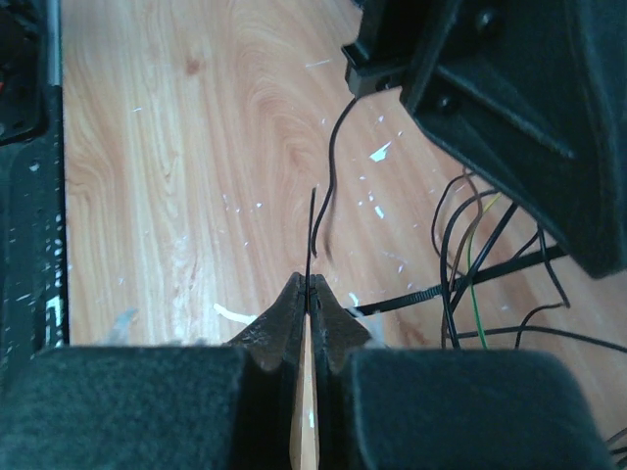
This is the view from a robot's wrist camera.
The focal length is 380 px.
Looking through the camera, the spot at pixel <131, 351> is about 3.4 cm away.
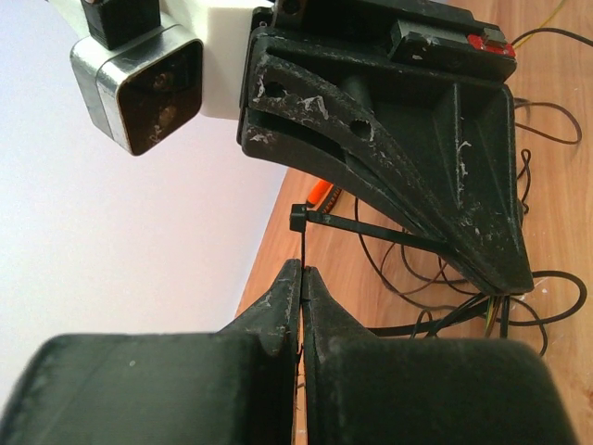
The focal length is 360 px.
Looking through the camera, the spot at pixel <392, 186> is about 13.4 cm away.
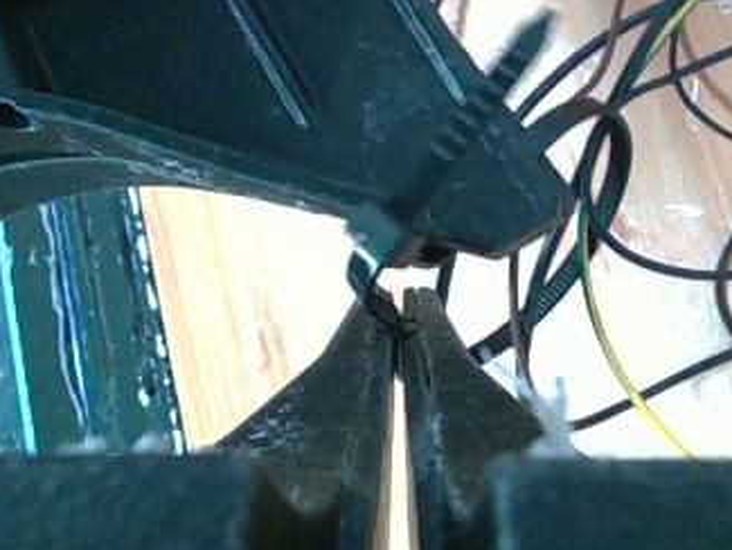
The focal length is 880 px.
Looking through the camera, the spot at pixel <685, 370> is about 21.6 cm away.
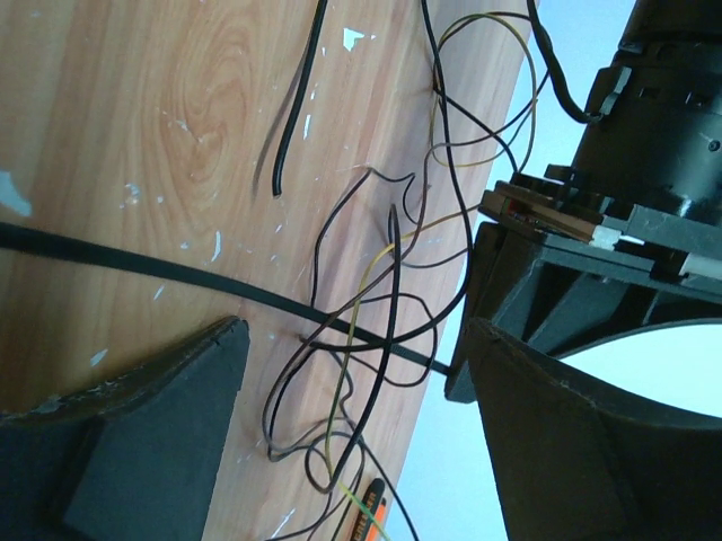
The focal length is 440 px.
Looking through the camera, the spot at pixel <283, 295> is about 17.8 cm away.
